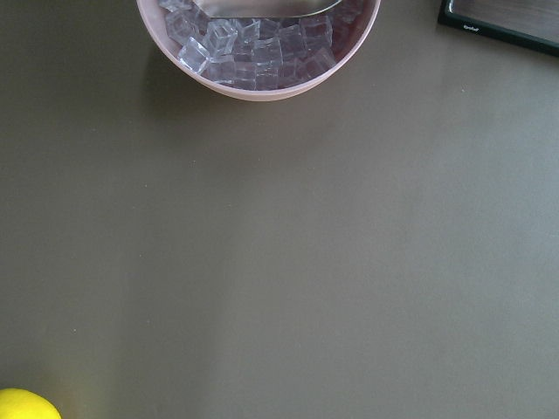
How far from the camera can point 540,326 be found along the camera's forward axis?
399 mm

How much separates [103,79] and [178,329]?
10.26 inches

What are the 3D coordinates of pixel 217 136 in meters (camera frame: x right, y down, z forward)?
(-0.063, -0.072, 0.406)

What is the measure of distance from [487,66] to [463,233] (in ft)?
0.573

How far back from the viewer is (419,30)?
0.417 meters

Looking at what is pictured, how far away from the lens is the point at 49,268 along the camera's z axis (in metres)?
0.394

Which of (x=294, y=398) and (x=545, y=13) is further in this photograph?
(x=545, y=13)

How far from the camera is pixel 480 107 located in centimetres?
41.3

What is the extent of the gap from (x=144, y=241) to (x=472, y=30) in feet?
1.300

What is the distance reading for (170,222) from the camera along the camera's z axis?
399 millimetres

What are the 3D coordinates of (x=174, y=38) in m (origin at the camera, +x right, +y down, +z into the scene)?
(-0.090, -0.143, 0.341)

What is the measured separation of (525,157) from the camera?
41.0 centimetres

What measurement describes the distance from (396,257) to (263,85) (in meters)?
0.208

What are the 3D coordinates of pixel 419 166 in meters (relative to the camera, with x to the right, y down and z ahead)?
(0.140, -0.042, 0.408)

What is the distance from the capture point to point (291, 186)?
15.90 inches

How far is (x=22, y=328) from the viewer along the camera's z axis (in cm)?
38.9

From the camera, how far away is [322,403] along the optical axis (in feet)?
1.279

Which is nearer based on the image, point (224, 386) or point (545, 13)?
point (224, 386)

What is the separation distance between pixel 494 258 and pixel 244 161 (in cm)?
26.8

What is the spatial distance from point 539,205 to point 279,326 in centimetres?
28.8
